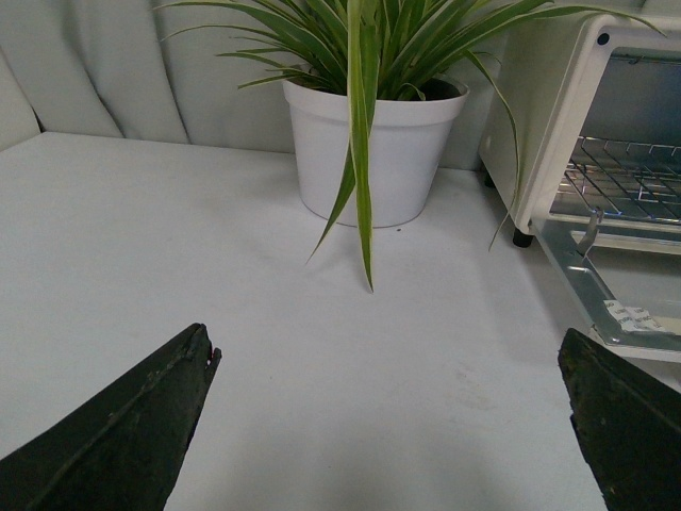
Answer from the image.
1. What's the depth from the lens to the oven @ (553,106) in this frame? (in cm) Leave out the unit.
33.4
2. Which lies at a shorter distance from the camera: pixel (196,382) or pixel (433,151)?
pixel (196,382)
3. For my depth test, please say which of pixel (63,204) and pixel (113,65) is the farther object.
pixel (113,65)
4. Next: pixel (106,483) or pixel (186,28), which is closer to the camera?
pixel (106,483)
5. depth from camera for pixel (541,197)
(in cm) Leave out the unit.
37.0
